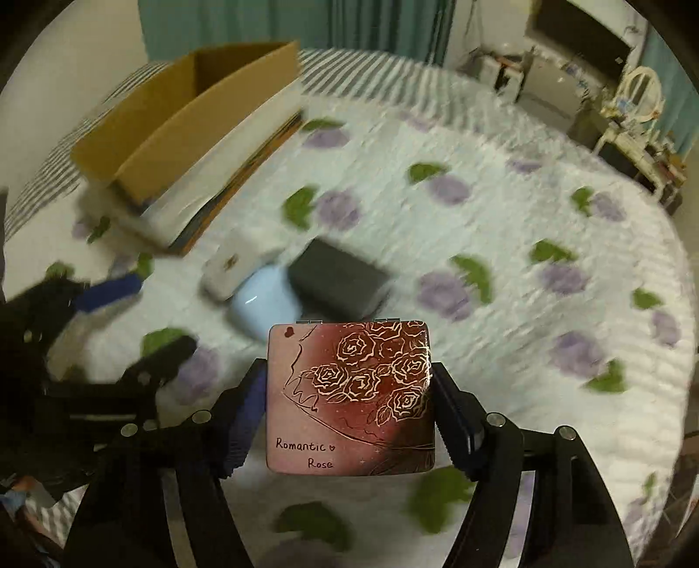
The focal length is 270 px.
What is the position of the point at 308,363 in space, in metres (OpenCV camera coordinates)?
(-0.017, 0.029, 0.108)

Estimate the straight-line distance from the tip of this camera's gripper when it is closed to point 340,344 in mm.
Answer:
24

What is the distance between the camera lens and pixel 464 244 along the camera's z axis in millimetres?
225

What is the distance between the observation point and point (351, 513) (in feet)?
0.406

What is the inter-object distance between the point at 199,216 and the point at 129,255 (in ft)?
0.306

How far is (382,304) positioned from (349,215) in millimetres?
90

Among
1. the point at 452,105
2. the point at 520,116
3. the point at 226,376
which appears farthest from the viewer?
the point at 520,116

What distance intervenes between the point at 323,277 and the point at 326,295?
0.013 meters

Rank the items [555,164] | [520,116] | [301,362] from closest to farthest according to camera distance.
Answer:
[301,362] < [555,164] < [520,116]

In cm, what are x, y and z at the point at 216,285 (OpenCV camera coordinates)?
(-9.7, -0.6, 18.1)

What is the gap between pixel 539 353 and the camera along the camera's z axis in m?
0.158

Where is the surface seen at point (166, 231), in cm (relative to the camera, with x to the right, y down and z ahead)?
(-15.2, -5.1, 18.1)

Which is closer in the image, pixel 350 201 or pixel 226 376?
pixel 226 376

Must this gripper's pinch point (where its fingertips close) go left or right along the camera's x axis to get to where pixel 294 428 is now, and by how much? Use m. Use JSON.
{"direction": "left", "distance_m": 0.023}

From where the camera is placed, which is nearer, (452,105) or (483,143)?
(483,143)

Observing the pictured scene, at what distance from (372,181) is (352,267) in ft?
0.377

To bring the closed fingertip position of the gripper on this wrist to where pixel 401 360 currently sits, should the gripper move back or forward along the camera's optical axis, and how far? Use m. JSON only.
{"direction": "back", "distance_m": 0.022}

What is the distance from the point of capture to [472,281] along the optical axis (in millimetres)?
209

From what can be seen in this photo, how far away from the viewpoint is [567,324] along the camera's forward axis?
0.511 feet

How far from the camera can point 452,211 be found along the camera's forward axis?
24.0 cm

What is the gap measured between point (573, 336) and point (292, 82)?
34.7 cm

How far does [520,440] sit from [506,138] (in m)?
0.383

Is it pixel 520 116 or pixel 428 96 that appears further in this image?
pixel 520 116

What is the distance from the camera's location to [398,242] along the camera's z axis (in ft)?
0.745

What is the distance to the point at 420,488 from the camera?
0.132 metres

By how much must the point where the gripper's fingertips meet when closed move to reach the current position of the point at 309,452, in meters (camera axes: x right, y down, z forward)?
(-0.017, 0.026, -0.038)

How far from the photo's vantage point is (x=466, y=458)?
0.214ft
